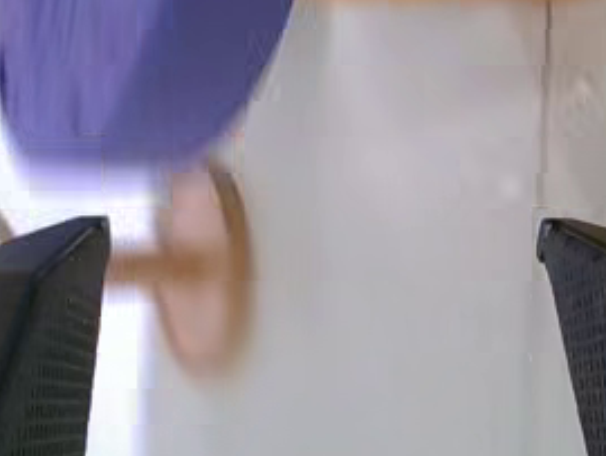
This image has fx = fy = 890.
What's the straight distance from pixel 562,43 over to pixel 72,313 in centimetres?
20.5

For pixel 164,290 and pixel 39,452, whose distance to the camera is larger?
pixel 164,290

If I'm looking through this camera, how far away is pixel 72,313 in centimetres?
8.6

